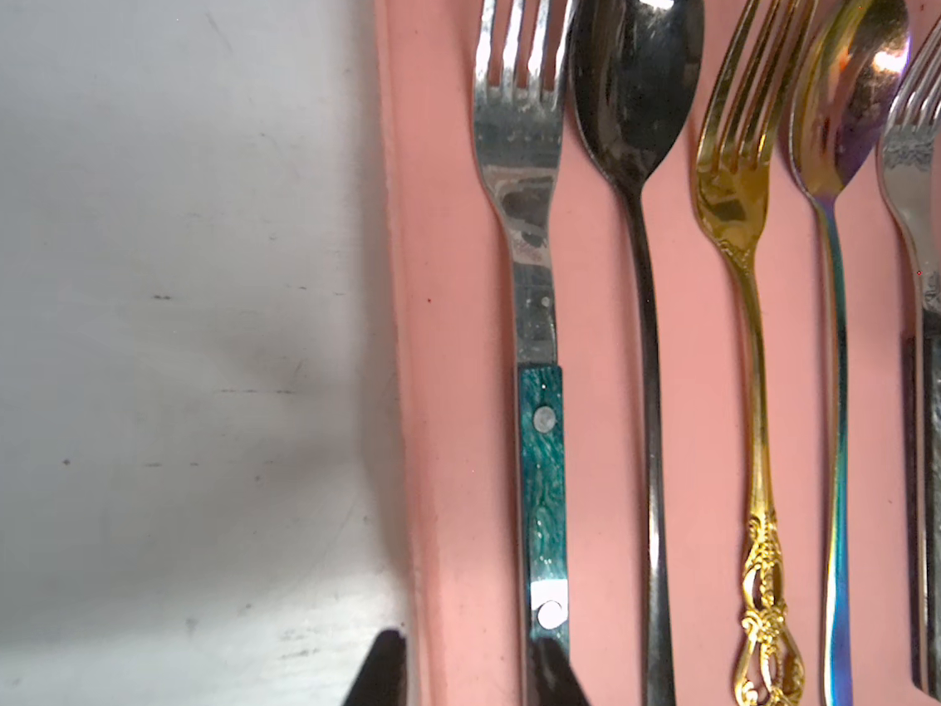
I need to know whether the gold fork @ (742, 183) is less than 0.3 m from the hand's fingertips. Yes.
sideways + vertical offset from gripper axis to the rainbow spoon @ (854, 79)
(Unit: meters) To line the gripper up with the rainbow spoon @ (854, 79) in its own frame, it should move 0.109 m to the right and 0.078 m up.
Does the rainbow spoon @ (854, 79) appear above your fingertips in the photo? Yes.
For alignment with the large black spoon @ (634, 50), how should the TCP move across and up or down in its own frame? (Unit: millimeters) It's 40 mm to the right and 85 mm up.
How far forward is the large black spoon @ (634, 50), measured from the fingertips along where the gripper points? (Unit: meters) About 0.091 m.
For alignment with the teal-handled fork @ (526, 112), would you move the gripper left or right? Right for the teal-handled fork @ (526, 112).
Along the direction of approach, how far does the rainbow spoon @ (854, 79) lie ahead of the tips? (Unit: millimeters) 112 mm from the fingertips.
